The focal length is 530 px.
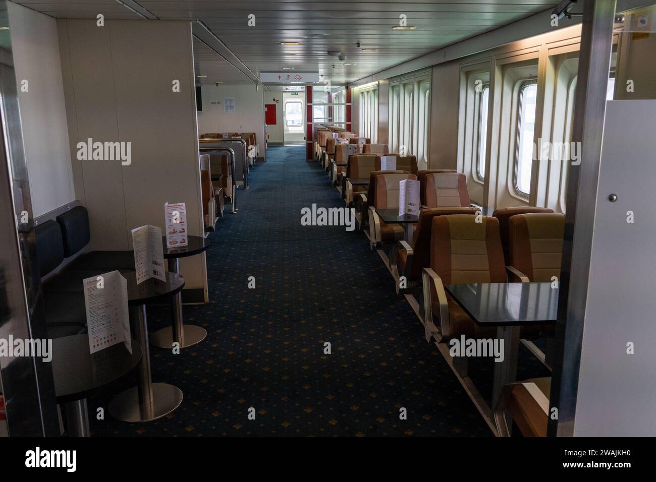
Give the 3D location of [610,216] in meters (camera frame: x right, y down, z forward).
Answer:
(0.68, -0.06, 1.28)

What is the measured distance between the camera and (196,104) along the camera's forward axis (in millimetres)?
4809

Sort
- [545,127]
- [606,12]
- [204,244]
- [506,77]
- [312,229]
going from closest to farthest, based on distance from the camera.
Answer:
[606,12], [204,244], [545,127], [506,77], [312,229]

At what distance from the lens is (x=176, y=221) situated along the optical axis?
4195 mm

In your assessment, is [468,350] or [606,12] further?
[468,350]

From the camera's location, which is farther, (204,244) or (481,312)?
(204,244)

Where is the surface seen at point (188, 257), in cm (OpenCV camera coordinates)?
(-135, 16, 513)

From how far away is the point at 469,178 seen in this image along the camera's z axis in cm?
822

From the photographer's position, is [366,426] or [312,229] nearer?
[366,426]

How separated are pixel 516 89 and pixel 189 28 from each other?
4.03 meters

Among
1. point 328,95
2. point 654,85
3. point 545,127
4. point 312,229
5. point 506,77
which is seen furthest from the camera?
point 328,95

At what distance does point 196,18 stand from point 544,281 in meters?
3.70

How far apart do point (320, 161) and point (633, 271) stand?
52.9ft

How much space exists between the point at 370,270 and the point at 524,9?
3087mm

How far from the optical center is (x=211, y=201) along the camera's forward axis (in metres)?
6.89

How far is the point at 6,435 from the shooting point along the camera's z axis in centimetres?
120

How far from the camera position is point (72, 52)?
4633 mm

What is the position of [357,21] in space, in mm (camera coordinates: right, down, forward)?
(293, -2181, 5234)

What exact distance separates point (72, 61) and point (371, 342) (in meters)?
3.57

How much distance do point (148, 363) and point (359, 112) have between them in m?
17.4

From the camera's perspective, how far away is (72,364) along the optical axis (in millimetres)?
2166

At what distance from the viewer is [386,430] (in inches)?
123
